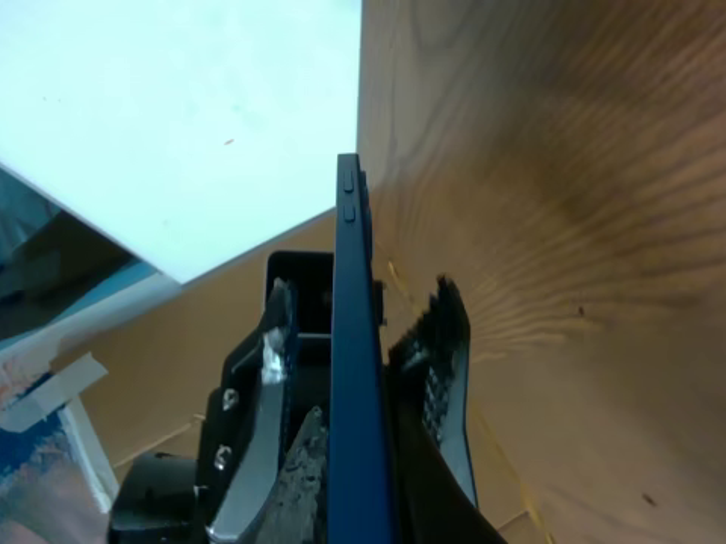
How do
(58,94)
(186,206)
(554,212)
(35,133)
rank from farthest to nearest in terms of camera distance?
1. (186,206)
2. (35,133)
3. (58,94)
4. (554,212)

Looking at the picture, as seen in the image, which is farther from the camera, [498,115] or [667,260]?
[498,115]

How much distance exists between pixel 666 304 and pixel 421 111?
0.859 ft

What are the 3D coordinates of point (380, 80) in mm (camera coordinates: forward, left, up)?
(496, -17, 194)

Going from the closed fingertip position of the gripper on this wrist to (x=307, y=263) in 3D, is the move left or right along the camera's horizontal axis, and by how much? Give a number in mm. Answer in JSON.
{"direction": "left", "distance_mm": 23}

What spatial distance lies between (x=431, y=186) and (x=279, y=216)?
0.368m

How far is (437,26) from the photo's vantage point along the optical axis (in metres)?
0.349

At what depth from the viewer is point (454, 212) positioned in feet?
1.608

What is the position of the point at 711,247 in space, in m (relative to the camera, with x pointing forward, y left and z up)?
(0.230, -0.161, 0.012)

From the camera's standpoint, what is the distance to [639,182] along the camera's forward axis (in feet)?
0.824

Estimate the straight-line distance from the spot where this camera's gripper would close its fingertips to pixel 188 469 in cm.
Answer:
18.4

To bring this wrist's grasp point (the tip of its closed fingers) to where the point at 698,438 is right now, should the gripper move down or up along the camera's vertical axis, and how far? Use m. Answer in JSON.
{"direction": "down", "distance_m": 0.069}

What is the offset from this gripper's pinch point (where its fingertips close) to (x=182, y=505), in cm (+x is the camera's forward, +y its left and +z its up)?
(13.0, 8.1, -7.5)

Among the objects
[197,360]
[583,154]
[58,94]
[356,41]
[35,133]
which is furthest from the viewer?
[197,360]

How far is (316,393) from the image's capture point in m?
0.195

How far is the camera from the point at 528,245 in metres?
0.388

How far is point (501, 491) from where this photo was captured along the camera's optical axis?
80.1 cm

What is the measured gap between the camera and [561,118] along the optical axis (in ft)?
0.919

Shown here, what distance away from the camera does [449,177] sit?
0.461 m

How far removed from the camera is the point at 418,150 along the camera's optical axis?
49.7 cm

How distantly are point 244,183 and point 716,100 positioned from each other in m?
0.553

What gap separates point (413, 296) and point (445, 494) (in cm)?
76.2

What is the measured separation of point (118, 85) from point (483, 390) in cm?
58.9

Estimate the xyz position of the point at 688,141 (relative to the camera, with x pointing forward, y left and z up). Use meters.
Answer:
(0.214, -0.140, 0.056)

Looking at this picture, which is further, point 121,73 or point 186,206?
point 186,206

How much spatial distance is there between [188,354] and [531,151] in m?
0.722

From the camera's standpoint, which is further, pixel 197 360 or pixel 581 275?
pixel 197 360
